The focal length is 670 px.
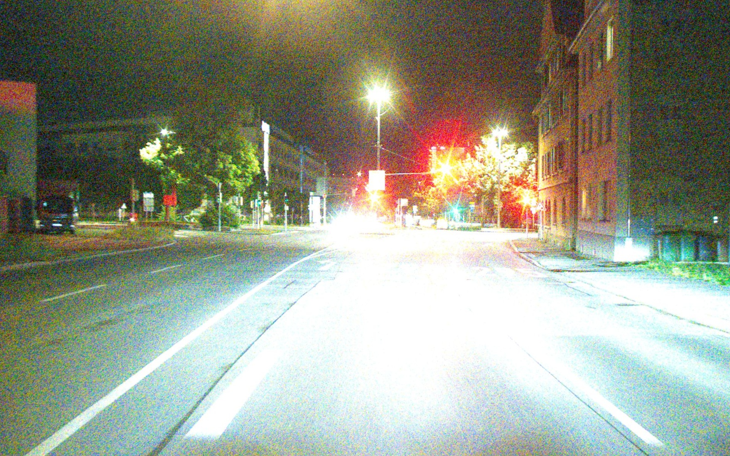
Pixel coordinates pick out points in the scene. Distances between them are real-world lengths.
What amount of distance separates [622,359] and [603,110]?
23.3m

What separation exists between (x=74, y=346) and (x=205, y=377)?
232 centimetres

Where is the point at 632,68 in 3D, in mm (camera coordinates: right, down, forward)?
(10255, -5853, 25446)

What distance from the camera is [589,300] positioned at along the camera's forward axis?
535 inches

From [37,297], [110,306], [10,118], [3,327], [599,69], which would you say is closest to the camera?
[3,327]

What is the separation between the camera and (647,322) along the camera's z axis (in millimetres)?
10743

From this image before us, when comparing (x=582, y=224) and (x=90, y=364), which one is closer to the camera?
(x=90, y=364)

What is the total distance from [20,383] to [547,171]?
1779 inches

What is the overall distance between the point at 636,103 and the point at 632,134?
1.16 meters

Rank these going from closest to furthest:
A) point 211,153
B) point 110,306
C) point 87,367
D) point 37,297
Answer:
point 87,367 < point 110,306 < point 37,297 < point 211,153

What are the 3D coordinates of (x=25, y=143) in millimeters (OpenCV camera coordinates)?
(-27892, -6594, 55060)

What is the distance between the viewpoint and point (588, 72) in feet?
105

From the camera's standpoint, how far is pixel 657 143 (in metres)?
25.5

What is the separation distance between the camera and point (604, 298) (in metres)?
14.1

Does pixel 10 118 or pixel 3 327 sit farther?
pixel 10 118

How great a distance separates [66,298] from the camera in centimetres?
1201

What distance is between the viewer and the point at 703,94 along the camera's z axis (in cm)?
2516

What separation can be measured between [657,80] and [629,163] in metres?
3.28

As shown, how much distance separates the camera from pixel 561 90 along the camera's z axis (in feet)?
136

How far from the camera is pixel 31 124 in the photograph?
55.3 m

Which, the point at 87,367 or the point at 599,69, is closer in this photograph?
the point at 87,367

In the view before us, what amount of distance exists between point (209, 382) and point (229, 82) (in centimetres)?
6291

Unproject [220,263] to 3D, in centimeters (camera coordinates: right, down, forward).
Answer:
(-472, 109, 2185)
